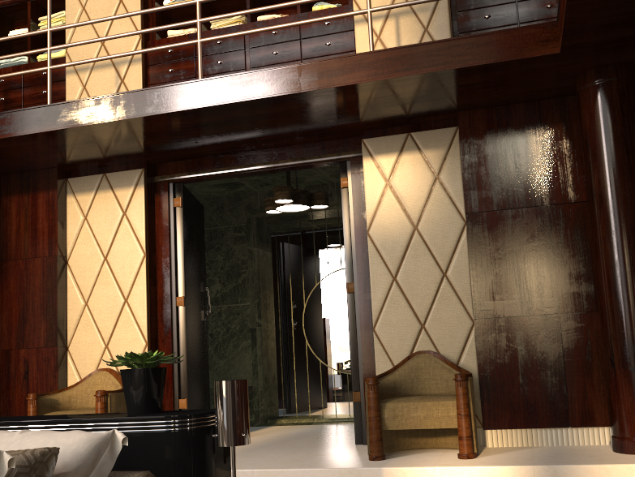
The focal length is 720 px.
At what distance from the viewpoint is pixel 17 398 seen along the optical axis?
476 cm

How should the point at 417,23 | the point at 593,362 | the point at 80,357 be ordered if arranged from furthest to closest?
the point at 80,357, the point at 417,23, the point at 593,362

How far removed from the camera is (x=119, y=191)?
4885mm

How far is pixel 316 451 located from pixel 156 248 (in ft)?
5.77

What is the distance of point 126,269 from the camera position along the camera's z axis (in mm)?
4780

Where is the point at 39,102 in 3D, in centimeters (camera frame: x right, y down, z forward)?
(-201, -98, 525)

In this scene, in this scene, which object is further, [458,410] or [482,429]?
[482,429]

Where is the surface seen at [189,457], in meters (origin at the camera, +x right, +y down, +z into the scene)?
(-0.39, 0.66, 2.14)

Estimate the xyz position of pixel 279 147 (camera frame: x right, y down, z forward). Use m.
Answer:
(-0.25, -0.60, 4.75)

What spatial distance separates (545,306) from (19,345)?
11.1 ft

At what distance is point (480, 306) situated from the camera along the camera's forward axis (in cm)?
403

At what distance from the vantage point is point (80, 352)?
4787mm

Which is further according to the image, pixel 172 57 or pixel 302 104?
pixel 172 57

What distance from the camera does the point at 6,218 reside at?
4995 mm

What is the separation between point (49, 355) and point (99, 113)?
169 cm

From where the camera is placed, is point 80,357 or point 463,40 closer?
point 463,40

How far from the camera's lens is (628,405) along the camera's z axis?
11.2ft

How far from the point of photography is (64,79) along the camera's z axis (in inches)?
205

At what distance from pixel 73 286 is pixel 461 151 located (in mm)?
2713

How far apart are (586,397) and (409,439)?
982mm

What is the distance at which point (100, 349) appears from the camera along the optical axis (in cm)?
475

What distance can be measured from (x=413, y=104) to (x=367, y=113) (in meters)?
0.28

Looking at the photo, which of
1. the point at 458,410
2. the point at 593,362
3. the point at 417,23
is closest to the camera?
the point at 458,410
